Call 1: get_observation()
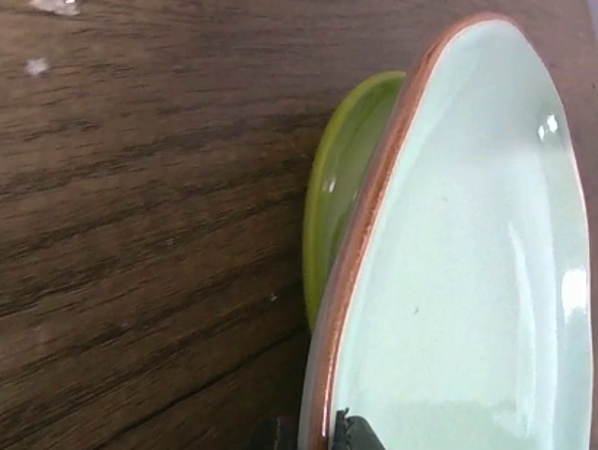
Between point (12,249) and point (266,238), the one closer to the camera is point (12,249).
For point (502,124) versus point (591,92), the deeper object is point (591,92).
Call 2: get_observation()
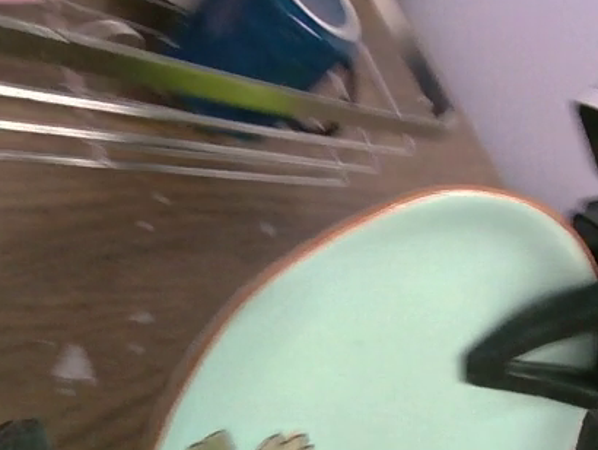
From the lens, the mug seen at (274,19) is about 30 centimetres away.
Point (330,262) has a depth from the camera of 17 centimetres.
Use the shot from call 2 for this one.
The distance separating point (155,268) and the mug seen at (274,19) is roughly 14 centimetres.
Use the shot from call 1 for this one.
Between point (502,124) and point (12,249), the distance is 13 centimetres.
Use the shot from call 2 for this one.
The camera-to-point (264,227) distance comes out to 36 centimetres.
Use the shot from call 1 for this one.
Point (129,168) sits 13 centimetres from the camera.
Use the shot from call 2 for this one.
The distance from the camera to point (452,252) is 20 centimetres.
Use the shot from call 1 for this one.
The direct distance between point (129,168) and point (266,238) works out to 5 centimetres.
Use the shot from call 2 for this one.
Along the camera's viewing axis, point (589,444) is 9 centimetres out.
